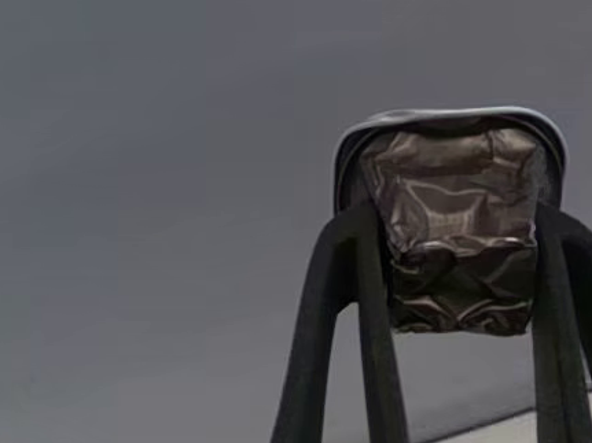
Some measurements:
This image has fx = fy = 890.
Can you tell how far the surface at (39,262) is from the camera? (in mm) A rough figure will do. Roughly 224mm.
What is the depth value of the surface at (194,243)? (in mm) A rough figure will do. Roughly 233mm.
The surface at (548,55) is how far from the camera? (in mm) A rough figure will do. Roughly 215mm.
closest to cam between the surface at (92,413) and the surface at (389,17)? The surface at (389,17).
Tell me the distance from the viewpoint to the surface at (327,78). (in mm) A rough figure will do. Roughly 203mm.
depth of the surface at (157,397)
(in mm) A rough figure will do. Roughly 280mm.
